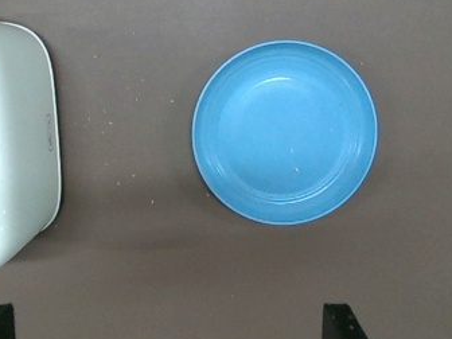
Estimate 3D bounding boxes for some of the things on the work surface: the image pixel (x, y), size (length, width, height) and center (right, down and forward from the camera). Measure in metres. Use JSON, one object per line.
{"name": "blue plate", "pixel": [284, 132], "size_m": [0.194, 0.194, 0.018], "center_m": [0.063, -0.040, 0.573]}

